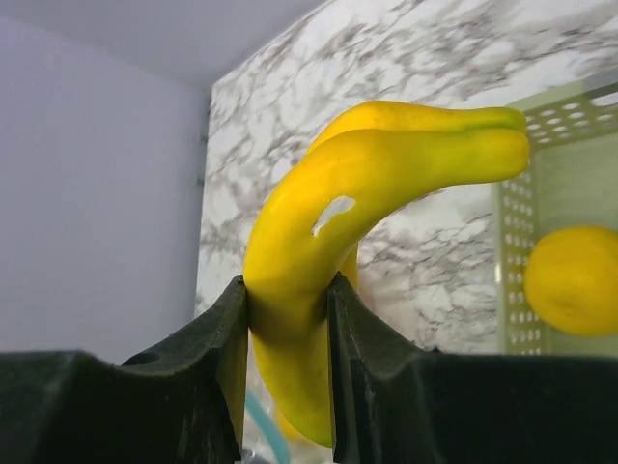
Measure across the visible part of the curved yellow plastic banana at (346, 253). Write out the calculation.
True size ~ 11.1 cm
Endpoints: (261, 375), (447, 110)
Apparent size = sqrt((447 - 261)**2 + (375 - 110)**2) = 324 px
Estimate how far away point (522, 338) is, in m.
0.29
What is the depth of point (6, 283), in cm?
62.5
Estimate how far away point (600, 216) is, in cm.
30.5
